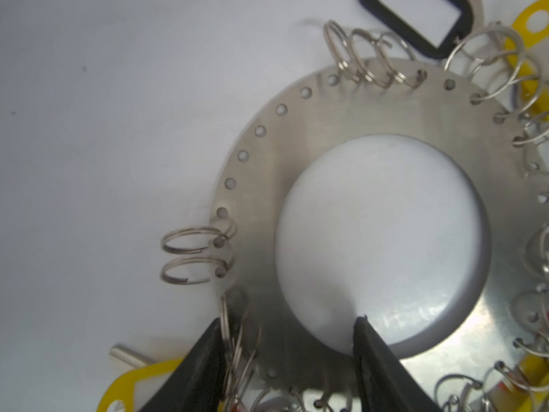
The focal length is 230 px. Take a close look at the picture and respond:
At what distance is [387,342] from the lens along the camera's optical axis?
0.10 meters

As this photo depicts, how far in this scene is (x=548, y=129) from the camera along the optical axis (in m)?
0.08

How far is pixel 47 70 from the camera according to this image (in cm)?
9.8

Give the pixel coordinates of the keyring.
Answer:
(353,56)

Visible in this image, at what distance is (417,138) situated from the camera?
0.09m

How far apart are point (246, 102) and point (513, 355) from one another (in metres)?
0.14

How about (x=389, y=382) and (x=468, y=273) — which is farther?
(x=468, y=273)

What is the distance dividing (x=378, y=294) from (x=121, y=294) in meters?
0.11

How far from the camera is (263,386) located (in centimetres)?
9.4

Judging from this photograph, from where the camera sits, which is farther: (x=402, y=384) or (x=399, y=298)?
(x=399, y=298)

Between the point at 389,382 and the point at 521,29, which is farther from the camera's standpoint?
the point at 521,29

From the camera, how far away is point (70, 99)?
98 mm

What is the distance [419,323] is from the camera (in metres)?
0.09

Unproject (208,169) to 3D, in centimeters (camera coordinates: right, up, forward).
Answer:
(-2.6, 1.4, 9.6)

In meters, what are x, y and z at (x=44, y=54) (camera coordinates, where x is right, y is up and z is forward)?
(-0.091, 0.057, 0.097)

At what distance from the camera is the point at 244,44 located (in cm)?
9.3

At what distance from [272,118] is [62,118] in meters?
0.09
